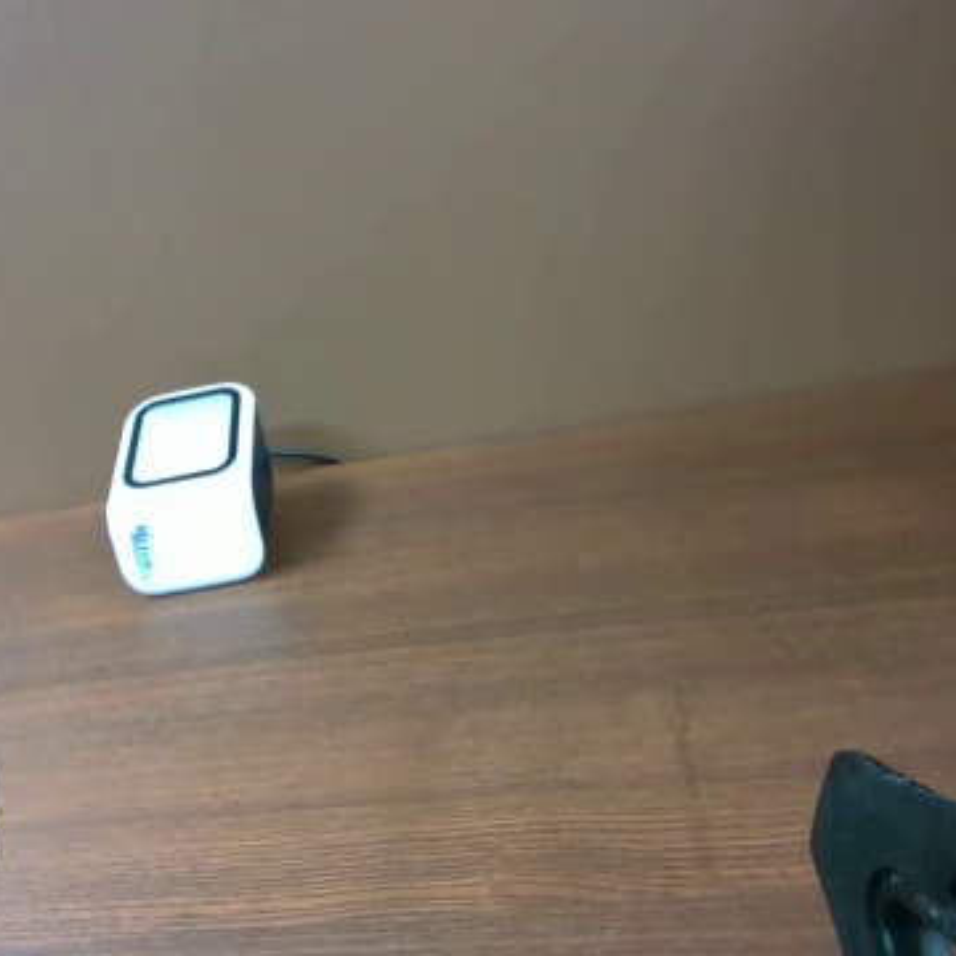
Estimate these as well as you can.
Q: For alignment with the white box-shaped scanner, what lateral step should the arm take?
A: The lateral move that lines the hand up with the white box-shaped scanner is 128 millimetres left.
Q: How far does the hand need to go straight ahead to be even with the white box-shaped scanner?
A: To be level with the white box-shaped scanner, the gripper must still advance 401 millimetres.
